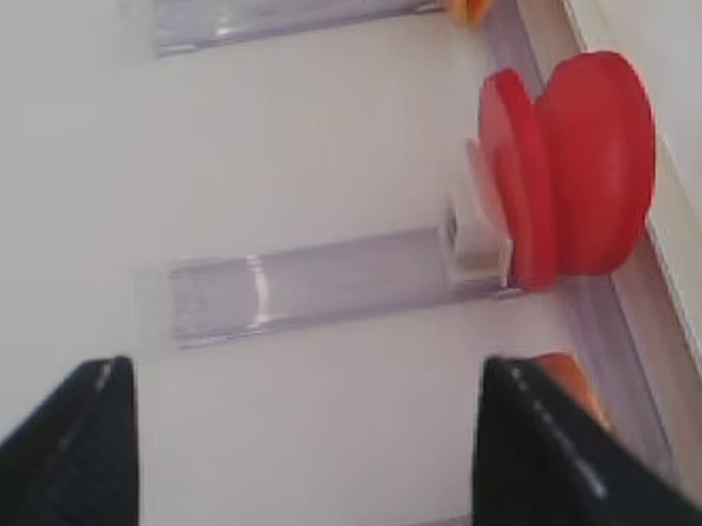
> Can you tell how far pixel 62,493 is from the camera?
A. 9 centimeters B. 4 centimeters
A. 9 centimeters
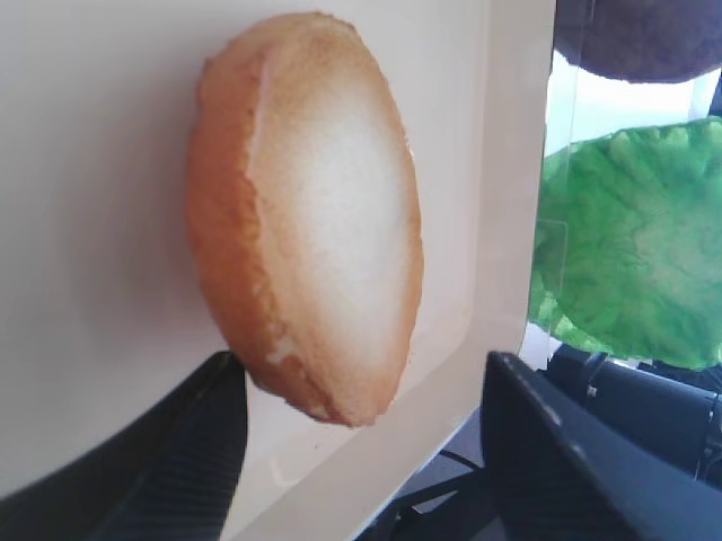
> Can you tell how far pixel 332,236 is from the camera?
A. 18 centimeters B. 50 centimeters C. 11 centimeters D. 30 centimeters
C. 11 centimeters
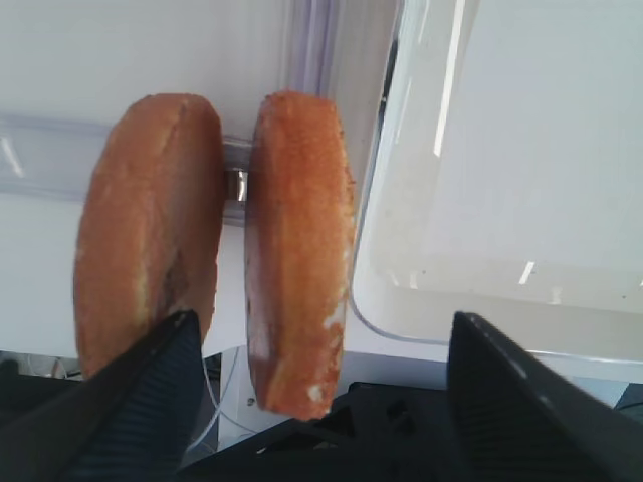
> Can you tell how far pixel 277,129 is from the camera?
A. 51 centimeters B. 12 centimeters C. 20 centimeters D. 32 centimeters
B. 12 centimeters
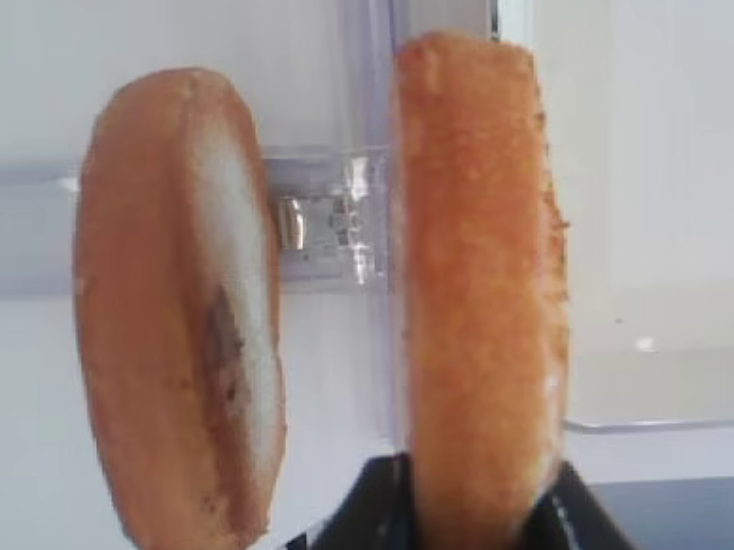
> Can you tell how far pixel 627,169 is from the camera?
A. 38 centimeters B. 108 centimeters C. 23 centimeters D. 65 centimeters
C. 23 centimeters
